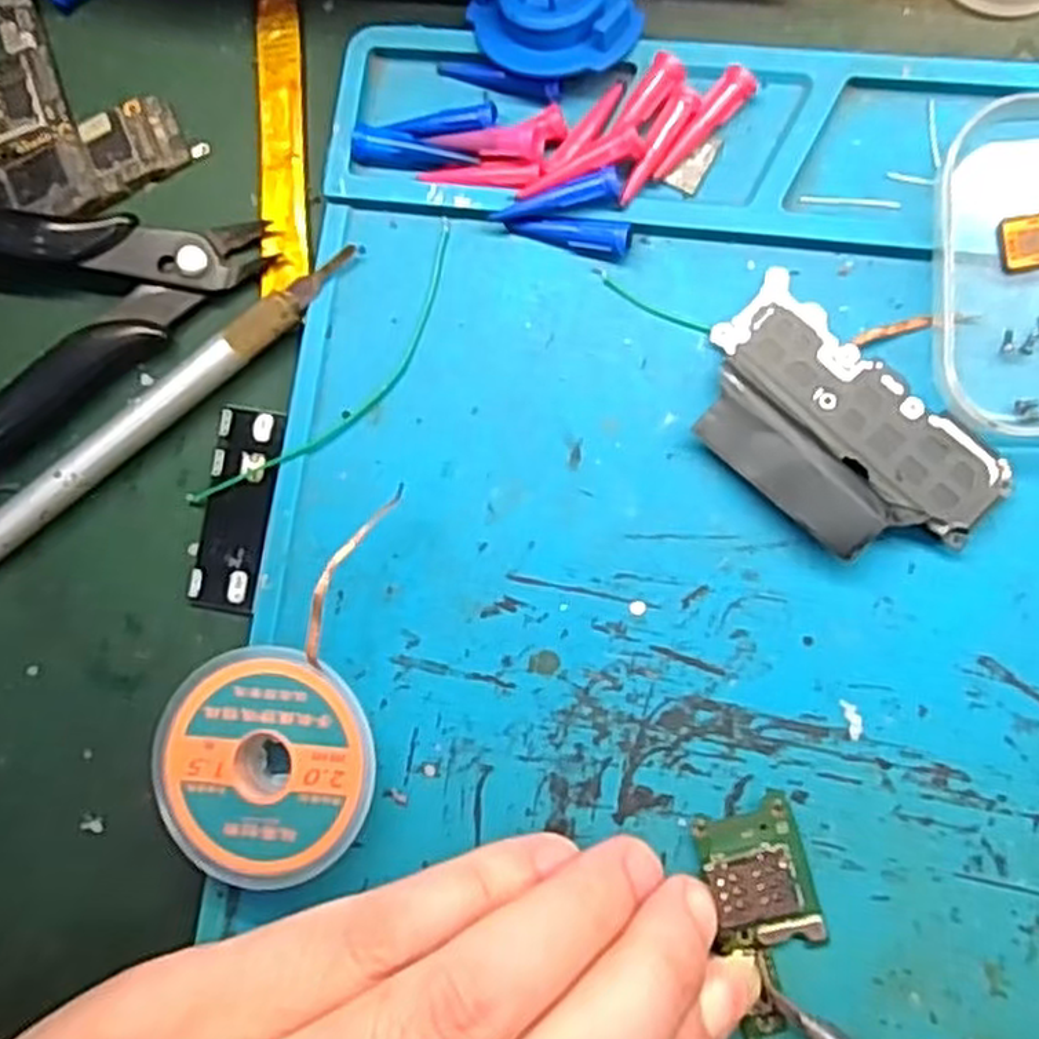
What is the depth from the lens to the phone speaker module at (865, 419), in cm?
18.9
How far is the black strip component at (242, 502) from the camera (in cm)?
20.8
